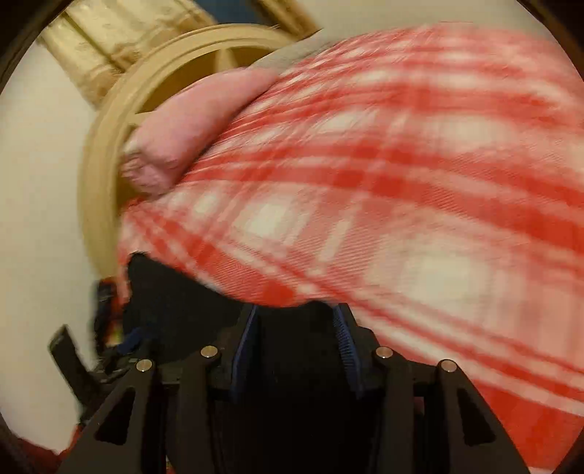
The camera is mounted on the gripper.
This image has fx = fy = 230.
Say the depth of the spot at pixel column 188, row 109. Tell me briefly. The z-distance from the camera to the spot at pixel column 188, row 109 is 19.3 in.
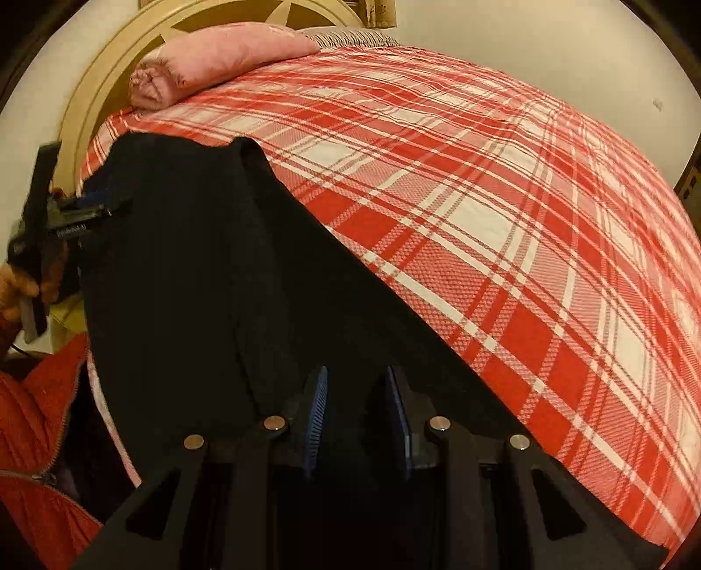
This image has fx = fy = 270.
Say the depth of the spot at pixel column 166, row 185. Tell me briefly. The z-distance from the camera to the spot at pixel column 166, row 185 is 7.2 in.
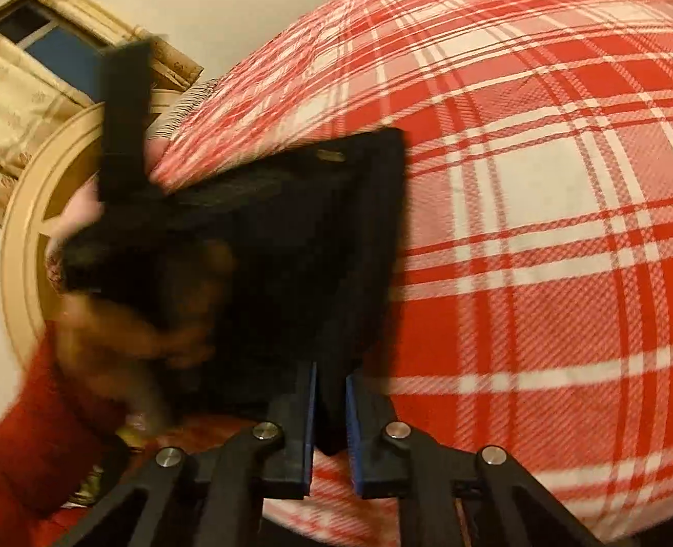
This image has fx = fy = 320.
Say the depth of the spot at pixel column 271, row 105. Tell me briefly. The z-distance from the camera to the spot at pixel column 271, row 105 is 16.2 in.
